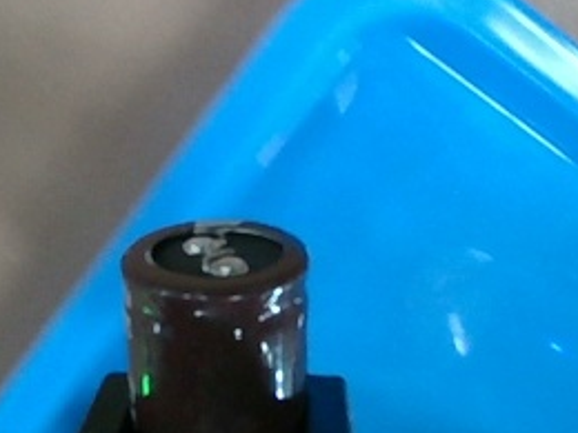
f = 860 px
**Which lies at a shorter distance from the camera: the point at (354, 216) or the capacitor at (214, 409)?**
The capacitor at (214, 409).

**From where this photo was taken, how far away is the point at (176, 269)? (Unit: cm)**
14.1 centimetres.

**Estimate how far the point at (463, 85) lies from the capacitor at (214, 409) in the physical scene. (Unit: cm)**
13.1 centimetres.

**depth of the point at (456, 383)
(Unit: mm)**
270 millimetres.

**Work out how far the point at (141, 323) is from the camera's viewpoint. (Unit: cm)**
13.9 centimetres.

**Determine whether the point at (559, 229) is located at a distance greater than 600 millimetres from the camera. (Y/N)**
N.

